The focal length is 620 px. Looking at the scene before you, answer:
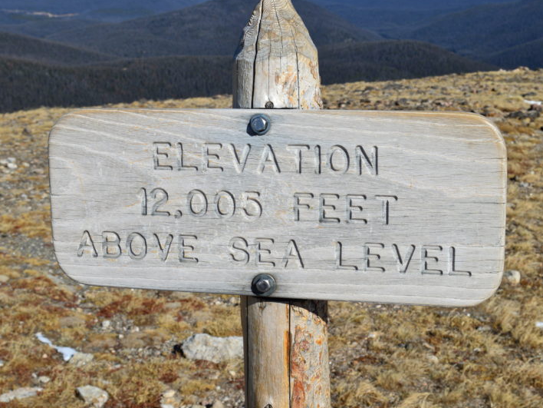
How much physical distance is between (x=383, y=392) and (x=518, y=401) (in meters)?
1.00

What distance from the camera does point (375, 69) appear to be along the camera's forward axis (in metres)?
70.4

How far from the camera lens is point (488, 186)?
1937 millimetres

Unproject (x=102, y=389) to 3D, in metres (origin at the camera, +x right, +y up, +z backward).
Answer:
(-1.28, -1.41, -4.78)

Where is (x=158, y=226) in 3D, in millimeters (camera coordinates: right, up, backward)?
(-391, -77, -2160)

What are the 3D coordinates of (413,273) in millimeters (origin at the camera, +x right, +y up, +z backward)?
(468, -231, -2054)

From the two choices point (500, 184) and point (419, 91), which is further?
point (419, 91)

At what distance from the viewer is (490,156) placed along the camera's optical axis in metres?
1.93

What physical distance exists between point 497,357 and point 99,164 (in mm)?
4357

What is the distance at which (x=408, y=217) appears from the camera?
2014 mm

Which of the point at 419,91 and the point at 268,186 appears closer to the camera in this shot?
the point at 268,186

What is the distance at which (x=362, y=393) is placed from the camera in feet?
15.6

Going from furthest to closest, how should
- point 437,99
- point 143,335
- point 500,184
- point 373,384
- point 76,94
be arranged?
point 76,94 > point 437,99 > point 143,335 > point 373,384 > point 500,184

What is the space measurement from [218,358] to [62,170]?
3465 millimetres

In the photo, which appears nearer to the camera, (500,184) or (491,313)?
(500,184)

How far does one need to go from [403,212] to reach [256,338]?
76 centimetres

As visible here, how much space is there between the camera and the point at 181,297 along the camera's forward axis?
6.67 metres

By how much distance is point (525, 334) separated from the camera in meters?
5.67

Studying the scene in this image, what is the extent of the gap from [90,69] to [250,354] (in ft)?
191

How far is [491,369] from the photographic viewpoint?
204 inches

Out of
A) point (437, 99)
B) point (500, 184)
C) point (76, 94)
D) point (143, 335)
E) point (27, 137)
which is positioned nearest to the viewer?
point (500, 184)

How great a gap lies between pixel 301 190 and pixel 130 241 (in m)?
0.63

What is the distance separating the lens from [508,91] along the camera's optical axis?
715 inches
